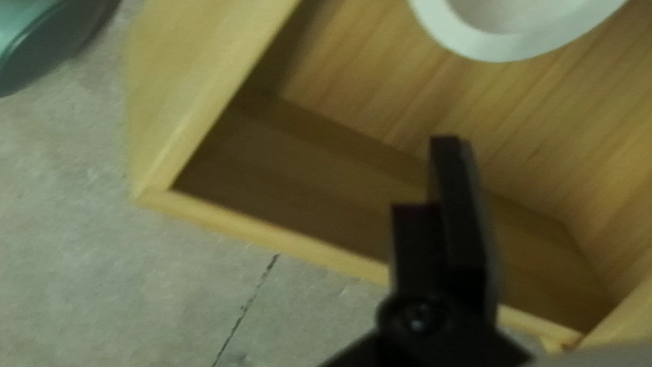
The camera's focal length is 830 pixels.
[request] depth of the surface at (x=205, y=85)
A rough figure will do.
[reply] 7 in.
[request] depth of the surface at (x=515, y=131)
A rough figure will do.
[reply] 11 in.
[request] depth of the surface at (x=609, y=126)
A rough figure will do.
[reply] 11 in.
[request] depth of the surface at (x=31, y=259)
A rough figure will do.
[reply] 15 in.
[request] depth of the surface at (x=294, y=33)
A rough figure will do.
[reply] 9 in.
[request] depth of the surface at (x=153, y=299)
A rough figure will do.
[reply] 17 in.
